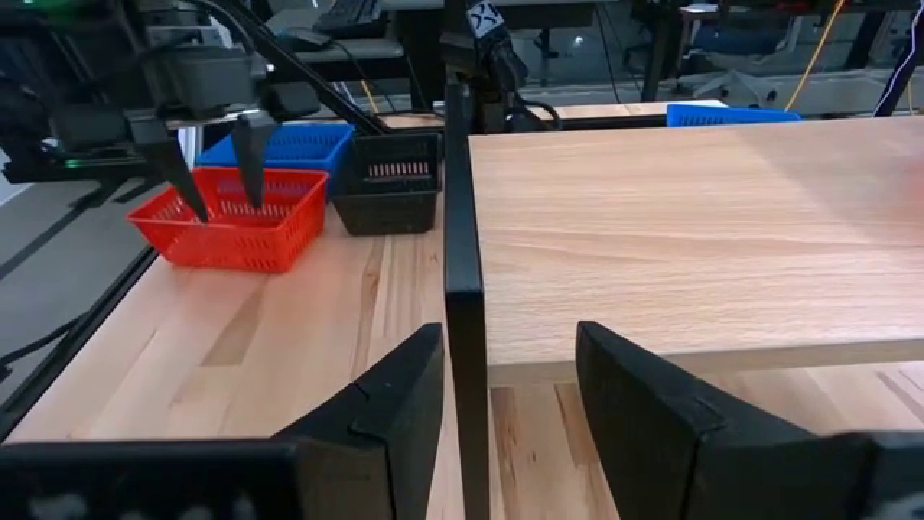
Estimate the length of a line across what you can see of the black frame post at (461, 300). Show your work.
Actual size ≈ 1.1 cm
Opposite edges: (444, 301), (485, 299)
Size in pixels = √((485 − 444)² + (301 − 299)²) = 41 px
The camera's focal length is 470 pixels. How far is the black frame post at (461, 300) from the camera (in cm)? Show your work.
Distance from the camera = focal length × actual size / size in pixels = 470 × 1.1 / 41 = 12.6 cm
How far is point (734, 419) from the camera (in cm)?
6.3
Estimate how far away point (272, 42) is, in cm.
59.9
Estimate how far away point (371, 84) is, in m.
1.089
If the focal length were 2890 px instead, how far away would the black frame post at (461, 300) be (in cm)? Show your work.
Distance from the camera = focal length × actual size / size in pixels = 2890 × 1.1 / 41 = 77.5 cm
